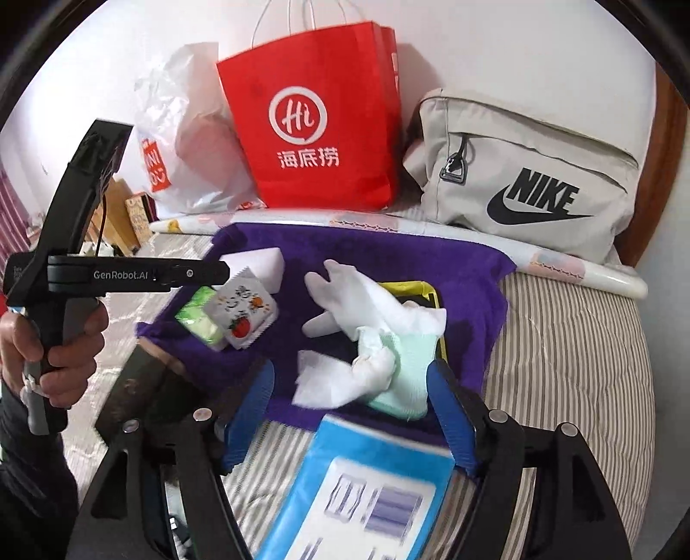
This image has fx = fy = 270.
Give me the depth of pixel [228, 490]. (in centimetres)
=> 16.8 cm
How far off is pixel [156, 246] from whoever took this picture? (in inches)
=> 17.0 in
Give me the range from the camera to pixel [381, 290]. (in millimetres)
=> 205 mm
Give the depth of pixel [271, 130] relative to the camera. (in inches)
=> 12.3 in
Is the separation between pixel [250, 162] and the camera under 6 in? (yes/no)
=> no
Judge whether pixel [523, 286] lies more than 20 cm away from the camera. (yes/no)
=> yes
